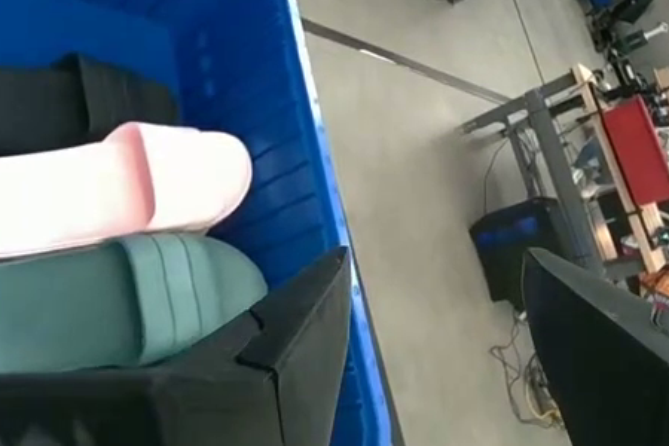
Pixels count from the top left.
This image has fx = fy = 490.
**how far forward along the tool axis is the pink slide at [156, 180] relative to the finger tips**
Approximately 10.9in

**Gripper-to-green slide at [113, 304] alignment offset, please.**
8.8in left, then 6.0in down

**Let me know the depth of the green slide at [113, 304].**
Approximately 14.0in

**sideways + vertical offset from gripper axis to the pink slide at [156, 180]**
8.4in left, then 3.2in down

